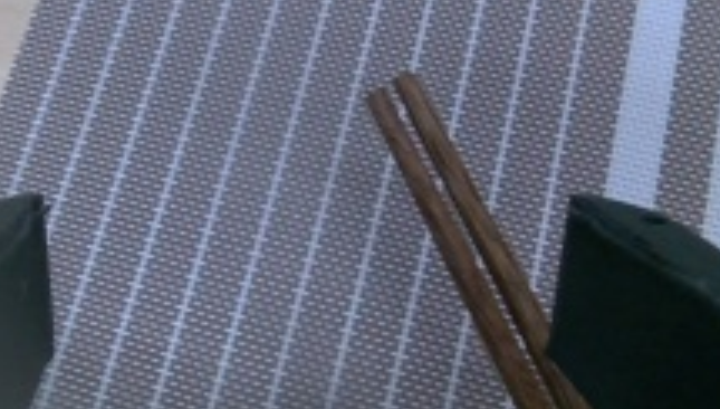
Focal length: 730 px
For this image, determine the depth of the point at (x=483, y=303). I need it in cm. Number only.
16.3

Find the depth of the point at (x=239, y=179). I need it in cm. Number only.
17.7

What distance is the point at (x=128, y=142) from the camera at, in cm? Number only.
17.7

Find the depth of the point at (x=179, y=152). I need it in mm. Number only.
177

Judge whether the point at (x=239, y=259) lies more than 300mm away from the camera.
no

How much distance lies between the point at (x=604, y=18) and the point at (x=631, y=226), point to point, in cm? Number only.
11.7

